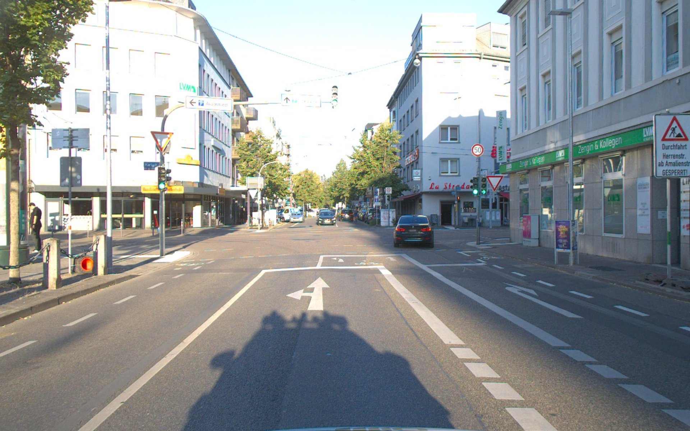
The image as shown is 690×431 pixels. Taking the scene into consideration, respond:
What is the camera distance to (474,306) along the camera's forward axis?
32.3 ft

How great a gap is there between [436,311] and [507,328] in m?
1.51

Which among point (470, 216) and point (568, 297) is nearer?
point (568, 297)

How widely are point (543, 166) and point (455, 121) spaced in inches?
1304

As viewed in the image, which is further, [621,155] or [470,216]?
[470,216]

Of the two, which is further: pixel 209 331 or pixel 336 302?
pixel 336 302

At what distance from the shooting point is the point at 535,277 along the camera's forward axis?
14729 millimetres

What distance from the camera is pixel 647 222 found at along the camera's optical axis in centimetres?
1675

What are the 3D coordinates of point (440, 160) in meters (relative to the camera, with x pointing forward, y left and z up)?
(57.09, -8.79, 4.84)

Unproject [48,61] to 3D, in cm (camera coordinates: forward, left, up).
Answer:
(1202, 626, 298)

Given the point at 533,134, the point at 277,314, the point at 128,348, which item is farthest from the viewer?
the point at 533,134

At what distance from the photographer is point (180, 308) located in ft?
31.8

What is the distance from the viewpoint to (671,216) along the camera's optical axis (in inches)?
647

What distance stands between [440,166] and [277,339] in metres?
51.3

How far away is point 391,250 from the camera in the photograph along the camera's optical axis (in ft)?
75.4

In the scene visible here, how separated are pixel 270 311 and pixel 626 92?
14.1 metres

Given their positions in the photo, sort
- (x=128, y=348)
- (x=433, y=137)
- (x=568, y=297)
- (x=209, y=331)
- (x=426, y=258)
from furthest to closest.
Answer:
(x=433, y=137) → (x=426, y=258) → (x=568, y=297) → (x=209, y=331) → (x=128, y=348)

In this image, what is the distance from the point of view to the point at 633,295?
36.4 feet

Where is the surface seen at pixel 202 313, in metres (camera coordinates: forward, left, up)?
(9.19, 2.35, -1.52)

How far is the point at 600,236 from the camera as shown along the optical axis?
19.6 metres

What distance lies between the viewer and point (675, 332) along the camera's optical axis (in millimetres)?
8124

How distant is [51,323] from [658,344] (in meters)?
8.72

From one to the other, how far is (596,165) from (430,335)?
49.1 feet
